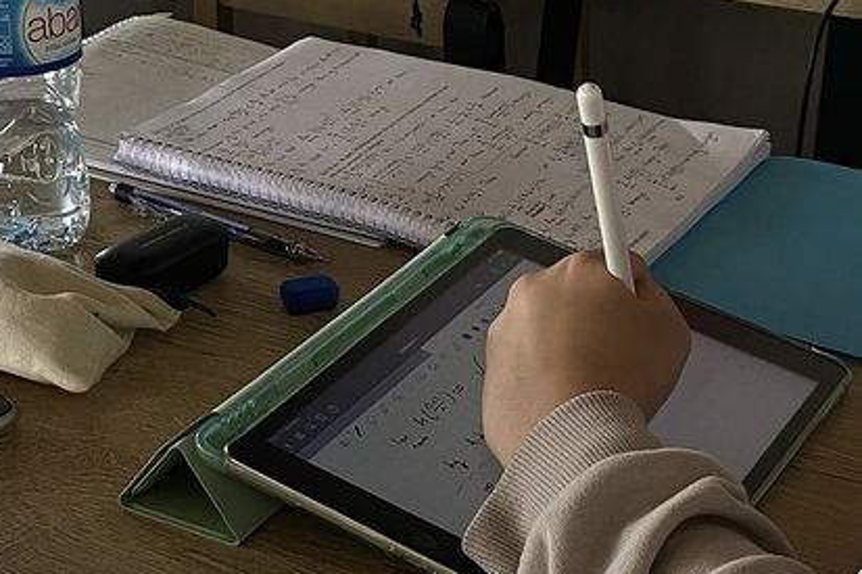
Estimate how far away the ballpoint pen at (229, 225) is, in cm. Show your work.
Edges: (108, 186), (321, 260)
Real size parallel to the image plane ≈ 14.0 cm
Size in the image = √((321 − 108)² + (260 − 186)²) = 225 px
Focal length ≈ 1840 px
Distance = focal length × real size ÷ size in the image = 1840 × 14.0 ÷ 225 = 114.5 cm
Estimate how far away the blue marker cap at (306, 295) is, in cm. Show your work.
Edges: (279, 300), (339, 290)
Real size parallel to the image plane ≈ 3.4 cm
Size in the image = √((339 − 279)² + (300 − 290)²) = 61 px
Distance = focal length × real size ÷ size in the image = 1840 × 3.4 ÷ 61 = 102.6 cm
